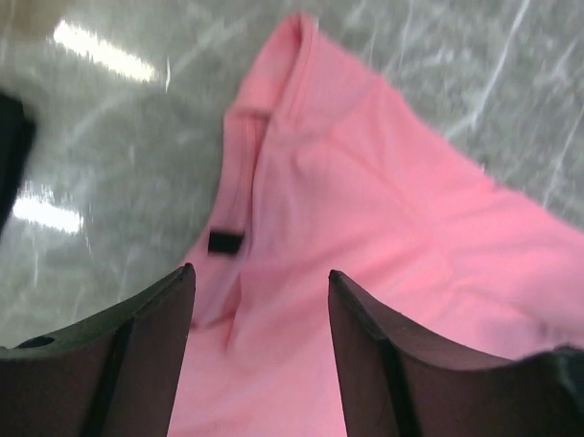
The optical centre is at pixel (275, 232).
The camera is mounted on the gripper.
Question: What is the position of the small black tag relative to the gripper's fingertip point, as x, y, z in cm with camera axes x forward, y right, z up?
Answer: (8.6, -2.7, 1.2)

